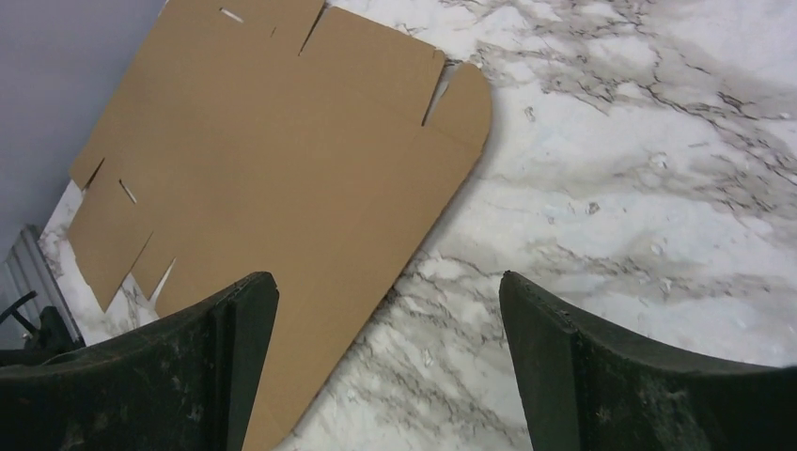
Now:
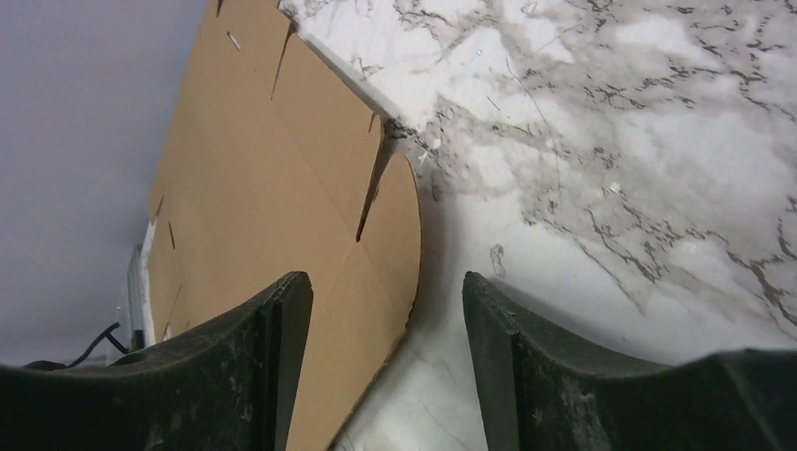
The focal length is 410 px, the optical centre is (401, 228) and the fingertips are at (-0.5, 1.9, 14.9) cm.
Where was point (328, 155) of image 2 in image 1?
[384, 81]
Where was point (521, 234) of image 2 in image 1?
[542, 98]
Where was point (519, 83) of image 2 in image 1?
[532, 31]
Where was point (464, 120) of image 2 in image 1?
[498, 51]
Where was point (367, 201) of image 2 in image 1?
[431, 101]
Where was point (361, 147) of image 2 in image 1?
[424, 69]
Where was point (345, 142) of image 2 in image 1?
[405, 69]
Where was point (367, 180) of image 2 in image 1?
[431, 89]
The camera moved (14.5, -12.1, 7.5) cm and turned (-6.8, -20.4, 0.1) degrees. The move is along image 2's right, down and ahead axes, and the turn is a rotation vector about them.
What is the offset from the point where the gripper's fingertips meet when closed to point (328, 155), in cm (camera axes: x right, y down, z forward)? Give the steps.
In image 1: (384, 81)
Lens distortion: small
Without the rotation = (384, 81) rotated by (6.8, 20.4, -0.1) degrees = (537, 13)
Shift in x = 537 - 328 = 209 px
Pixels from centre = 537 - 401 = 136 px
Depth = (focal length * move right - pixels from centre * move ahead) / shift = (410 * 14.5 - 136 * 7.5) / 209 = (5945 - 1020) / 209 = 4925 / 209 = 23.6 cm
Right of the camera = (x - centre x) * depth / focal length = (328 - 401) * 23.6 / 410 = -4.2 cm
Down from the camera = (y - centre y) * depth / focal length = (155 - 228) * 23.6 / 410 = -4.2 cm
From the fingertips = (right, down, depth) - fingertips = (-4.2, -4.2, 23.6) - (-0.5, 1.9, 14.9) = (-3.7, -6.1, 8.7) cm
Between the fingers? no
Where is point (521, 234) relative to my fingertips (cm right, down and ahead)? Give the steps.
In image 1: (542, 98)
Lens distortion: small
Without the rotation = (542, 98) rotated by (6.8, 20.4, -0.1) degrees = (752, 3)
Shift in x = 752 - 521 = 231 px
Pixels from centre = 752 - 401 = 351 px
Depth = (focal length * move right - pixels from centre * move ahead) / shift = (410 * 14.5 - 351 * 7.5) / 231 = (5945 - 2632.5) / 231 = 3312.5 / 231 = 14.3 cm
Right of the camera = (x - centre x) * depth / focal length = (521 - 401) * 14.3 / 410 = 4.2 cm
Down from the camera = (y - centre y) * depth / focal length = (234 - 228) * 14.3 / 410 = 0.2 cm
From the fingertips = (right, down, depth) - fingertips = (4.2, 0.2, 14.3) - (-0.5, 1.9, 14.9) = (4.7, -1.7, -0.6) cm
Between the fingers? maybe
